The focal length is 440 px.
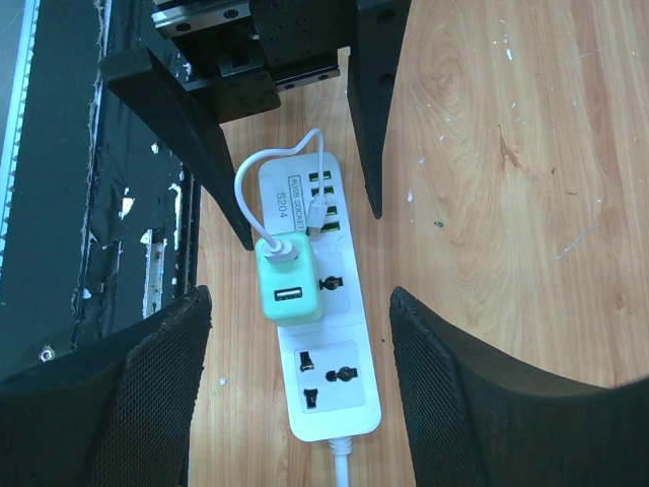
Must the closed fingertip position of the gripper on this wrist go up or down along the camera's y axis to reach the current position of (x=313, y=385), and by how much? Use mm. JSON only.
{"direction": "down", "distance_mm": 56}

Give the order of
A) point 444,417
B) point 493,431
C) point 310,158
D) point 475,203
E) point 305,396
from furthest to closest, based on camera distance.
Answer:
point 475,203 > point 310,158 > point 305,396 > point 444,417 > point 493,431

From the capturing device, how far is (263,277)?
19.7 centimetres

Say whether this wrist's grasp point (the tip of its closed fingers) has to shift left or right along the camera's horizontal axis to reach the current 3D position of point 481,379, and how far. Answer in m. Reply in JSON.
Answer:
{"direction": "right", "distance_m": 0.035}

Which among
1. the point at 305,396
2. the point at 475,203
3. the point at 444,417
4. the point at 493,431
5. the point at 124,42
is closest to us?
the point at 493,431

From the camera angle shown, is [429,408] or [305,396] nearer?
[429,408]

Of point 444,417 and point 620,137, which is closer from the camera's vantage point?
point 444,417

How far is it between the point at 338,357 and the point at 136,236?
0.15 meters

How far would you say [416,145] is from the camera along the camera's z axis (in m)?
0.29

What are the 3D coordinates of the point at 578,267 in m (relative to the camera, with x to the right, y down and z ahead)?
(0.157, 0.015, 0.270)

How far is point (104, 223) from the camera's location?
28.4 cm

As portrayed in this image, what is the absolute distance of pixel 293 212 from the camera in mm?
250

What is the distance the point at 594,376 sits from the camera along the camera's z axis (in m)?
0.26

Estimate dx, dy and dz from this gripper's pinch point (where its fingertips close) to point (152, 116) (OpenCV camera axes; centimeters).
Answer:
(-6.4, -7.3, 3.3)

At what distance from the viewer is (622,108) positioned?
0.29 m

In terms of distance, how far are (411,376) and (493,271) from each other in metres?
0.18

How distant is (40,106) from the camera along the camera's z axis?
0.981ft

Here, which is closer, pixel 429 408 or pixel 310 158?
pixel 429 408

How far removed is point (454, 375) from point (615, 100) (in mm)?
296

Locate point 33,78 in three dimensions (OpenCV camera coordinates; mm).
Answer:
(-207, -117, 303)

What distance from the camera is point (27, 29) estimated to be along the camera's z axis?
1.024 feet

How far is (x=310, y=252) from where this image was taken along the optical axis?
0.663 feet

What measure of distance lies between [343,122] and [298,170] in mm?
61

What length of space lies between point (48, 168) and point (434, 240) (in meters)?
0.26

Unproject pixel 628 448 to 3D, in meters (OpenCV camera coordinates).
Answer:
(0.028, 0.019, 0.041)

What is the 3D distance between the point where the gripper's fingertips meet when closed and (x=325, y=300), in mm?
92

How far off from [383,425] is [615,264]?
0.17m
